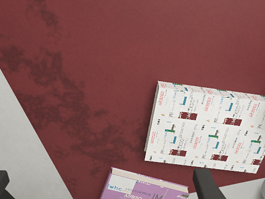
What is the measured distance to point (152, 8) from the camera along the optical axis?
0.293 meters

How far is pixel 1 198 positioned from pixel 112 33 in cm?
134.1

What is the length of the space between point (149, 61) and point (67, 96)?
0.415 ft

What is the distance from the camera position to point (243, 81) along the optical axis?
0.332m

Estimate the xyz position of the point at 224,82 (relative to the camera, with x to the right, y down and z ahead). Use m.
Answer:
(0.128, -0.024, 0.333)

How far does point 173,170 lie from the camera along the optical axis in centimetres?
40.3

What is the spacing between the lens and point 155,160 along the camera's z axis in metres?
0.364

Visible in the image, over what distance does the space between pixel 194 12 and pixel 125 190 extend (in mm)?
292

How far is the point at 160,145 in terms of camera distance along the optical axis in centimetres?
35.3

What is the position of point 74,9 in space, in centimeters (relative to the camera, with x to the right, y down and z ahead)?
(-7.1, -10.9, 29.6)

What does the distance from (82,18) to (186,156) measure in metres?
0.242

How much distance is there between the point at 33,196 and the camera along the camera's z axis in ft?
1.431

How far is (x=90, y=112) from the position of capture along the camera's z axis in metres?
0.358

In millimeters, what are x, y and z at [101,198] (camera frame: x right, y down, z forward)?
(-53, 169, 413)

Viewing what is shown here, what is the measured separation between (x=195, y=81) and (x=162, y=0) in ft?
0.381

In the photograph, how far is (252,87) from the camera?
336 millimetres

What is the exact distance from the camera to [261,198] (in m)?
0.429
